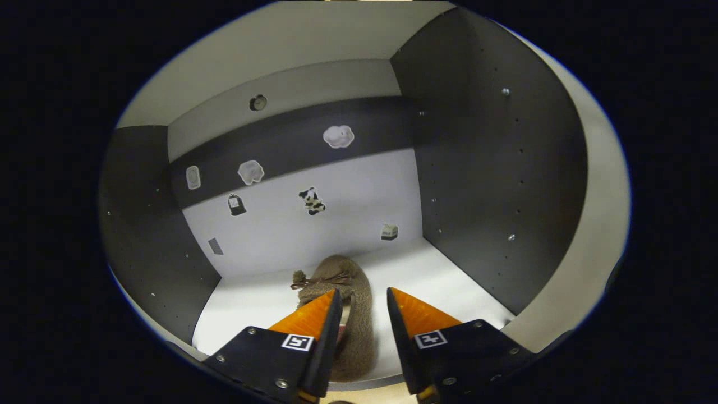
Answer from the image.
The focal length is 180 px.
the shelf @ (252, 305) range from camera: 23 cm
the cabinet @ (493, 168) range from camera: 14 cm
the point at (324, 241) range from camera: 33 cm
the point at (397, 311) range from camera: 10 cm
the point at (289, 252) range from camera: 33 cm
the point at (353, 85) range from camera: 24 cm
